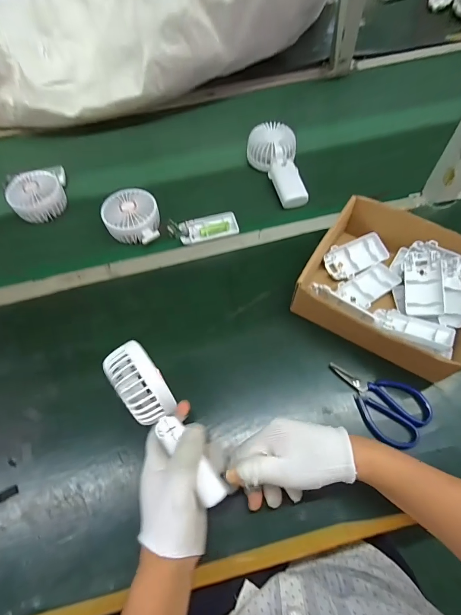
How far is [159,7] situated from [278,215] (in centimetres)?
44.0

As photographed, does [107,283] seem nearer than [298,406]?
No

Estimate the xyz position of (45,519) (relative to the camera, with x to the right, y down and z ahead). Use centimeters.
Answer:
(-20.9, 24.1, 35.1)

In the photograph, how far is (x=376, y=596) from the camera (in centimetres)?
35.2

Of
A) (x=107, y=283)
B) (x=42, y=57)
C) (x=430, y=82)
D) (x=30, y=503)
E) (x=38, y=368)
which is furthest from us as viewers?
(x=42, y=57)

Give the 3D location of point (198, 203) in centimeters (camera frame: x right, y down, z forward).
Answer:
(-6.6, -20.8, 70.7)

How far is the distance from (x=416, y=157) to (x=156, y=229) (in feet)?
1.380

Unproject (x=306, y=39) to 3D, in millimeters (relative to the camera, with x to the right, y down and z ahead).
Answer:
(180, -624, 844)

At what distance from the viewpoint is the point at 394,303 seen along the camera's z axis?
0.460 metres

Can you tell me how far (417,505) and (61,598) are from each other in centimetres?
36.9

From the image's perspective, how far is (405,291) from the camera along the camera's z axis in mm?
447

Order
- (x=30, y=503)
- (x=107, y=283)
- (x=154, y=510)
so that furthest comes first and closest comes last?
(x=107, y=283) > (x=30, y=503) > (x=154, y=510)

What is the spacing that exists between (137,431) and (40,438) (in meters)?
0.122

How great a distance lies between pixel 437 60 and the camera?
713 mm

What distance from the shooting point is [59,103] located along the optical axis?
2.292ft

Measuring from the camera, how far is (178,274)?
50.6 cm

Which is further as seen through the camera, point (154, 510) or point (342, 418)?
point (342, 418)

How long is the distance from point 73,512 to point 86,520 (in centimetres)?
2.1

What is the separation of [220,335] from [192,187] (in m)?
0.375

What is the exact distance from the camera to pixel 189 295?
0.481 m

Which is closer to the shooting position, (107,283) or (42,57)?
(107,283)

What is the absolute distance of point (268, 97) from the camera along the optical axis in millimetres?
802

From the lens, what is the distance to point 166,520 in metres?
0.273
